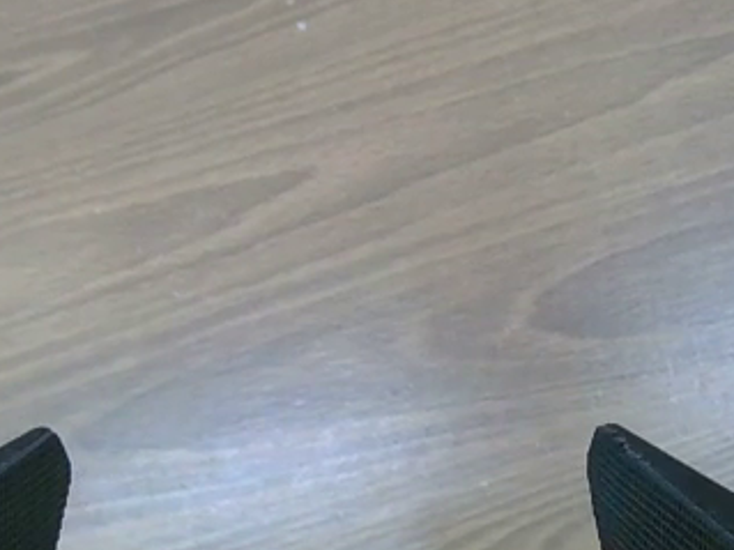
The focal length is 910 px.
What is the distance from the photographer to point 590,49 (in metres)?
0.288

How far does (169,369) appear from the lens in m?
0.300

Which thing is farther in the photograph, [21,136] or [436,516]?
[21,136]

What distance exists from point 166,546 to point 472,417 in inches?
4.23

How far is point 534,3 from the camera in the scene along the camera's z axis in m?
0.296

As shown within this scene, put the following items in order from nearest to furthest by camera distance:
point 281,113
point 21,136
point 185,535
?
1. point 185,535
2. point 281,113
3. point 21,136

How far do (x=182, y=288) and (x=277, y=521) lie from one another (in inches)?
3.33

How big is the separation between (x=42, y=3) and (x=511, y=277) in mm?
212

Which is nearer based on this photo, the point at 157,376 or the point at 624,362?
the point at 624,362

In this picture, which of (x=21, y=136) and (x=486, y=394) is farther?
(x=21, y=136)

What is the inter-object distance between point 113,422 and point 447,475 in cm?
11.5

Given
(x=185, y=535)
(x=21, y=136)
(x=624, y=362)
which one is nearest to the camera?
(x=624, y=362)

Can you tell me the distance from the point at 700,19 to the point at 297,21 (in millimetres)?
132

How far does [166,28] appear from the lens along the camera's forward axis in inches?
13.09

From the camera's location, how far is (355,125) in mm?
303

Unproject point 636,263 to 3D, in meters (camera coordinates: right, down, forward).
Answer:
(0.079, -0.003, 0.268)

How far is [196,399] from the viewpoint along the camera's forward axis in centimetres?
29.5

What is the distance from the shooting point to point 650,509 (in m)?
0.118

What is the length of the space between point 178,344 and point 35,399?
0.057 metres

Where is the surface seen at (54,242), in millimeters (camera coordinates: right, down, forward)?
(-112, -11, 324)

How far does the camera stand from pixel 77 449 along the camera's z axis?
0.303m

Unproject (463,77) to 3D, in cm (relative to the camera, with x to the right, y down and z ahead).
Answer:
(3.1, -6.3, 29.7)

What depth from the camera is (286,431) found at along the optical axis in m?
0.284
